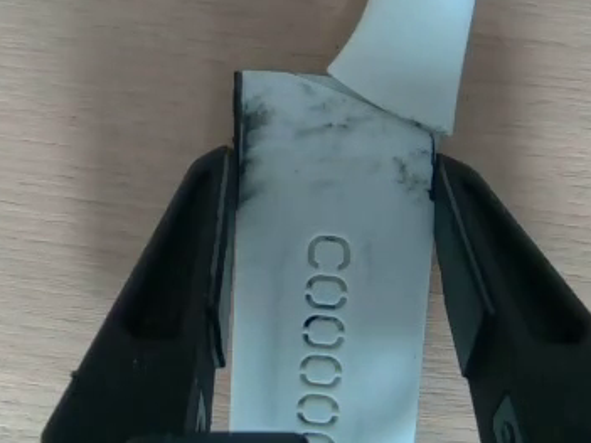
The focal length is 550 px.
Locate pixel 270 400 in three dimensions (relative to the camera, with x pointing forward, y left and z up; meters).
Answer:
(0.130, 0.006, -0.041)

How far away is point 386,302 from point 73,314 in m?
0.078

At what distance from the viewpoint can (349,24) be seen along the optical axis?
0.434 feet

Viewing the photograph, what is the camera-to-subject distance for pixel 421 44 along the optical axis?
12.3cm

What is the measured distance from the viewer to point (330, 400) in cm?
12.7

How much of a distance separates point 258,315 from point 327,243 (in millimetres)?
23

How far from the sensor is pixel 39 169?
0.444ft

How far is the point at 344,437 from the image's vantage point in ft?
0.409

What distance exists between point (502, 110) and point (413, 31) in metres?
0.032

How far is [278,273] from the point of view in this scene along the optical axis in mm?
125

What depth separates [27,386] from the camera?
0.143 metres

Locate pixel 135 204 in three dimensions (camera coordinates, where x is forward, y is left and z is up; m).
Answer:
(0.137, 0.040, 0.004)

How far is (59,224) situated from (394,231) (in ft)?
0.270

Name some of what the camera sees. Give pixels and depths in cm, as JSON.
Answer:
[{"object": "knife", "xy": [335, 327], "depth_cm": 12.7}]

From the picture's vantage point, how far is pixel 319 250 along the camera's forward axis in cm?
12.4
